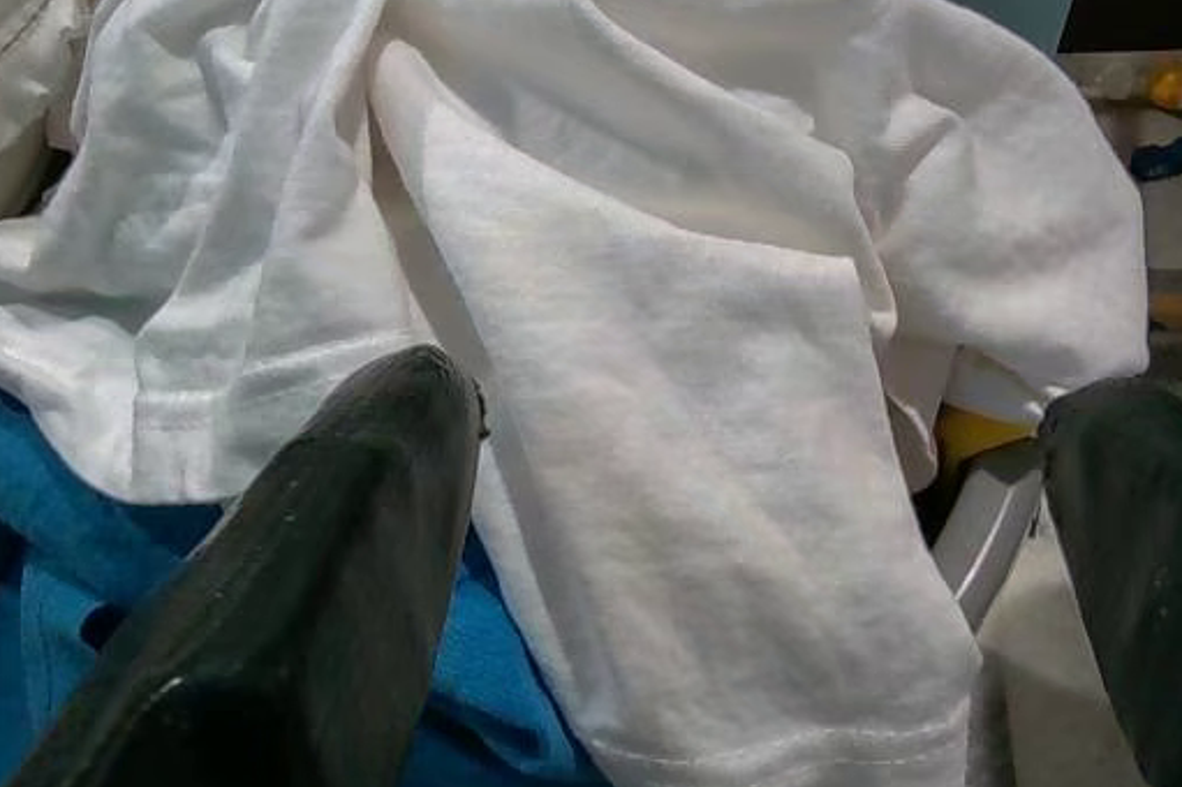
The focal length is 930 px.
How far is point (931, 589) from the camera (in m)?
0.14
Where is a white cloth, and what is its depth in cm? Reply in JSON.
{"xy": [711, 200], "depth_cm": 13.7}
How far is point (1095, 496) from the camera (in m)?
0.09
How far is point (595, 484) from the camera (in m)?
0.12
